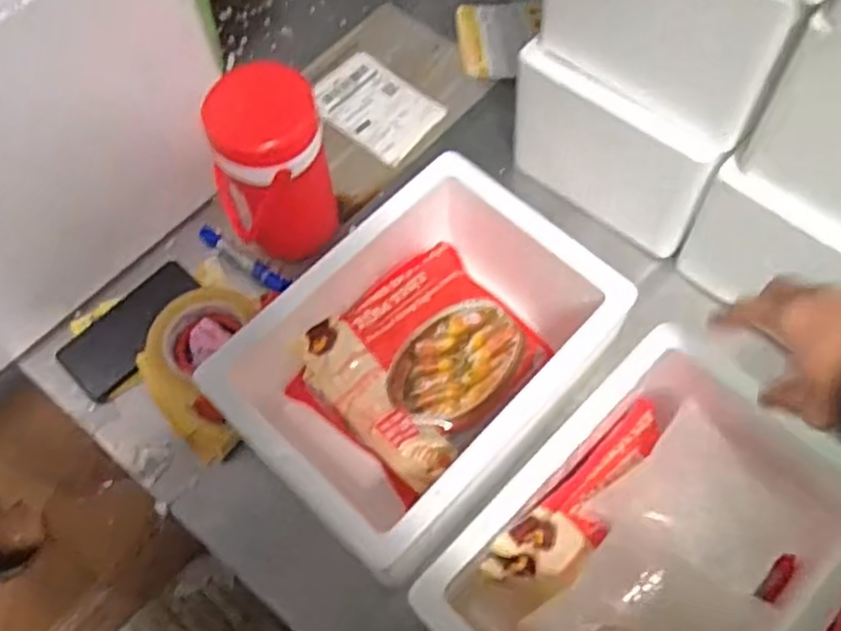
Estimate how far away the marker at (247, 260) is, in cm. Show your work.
Opposite edges: (199, 231), (285, 289)
True size parallel to the image plane ≈ 11.8 cm
Size in pixels = √((285 − 199)² + (289 − 231)²) = 104 px
Focal length ≈ 740 px
Depth = focal length × true size / size in pixels = 740 × 11.8 / 104 = 84.0 cm
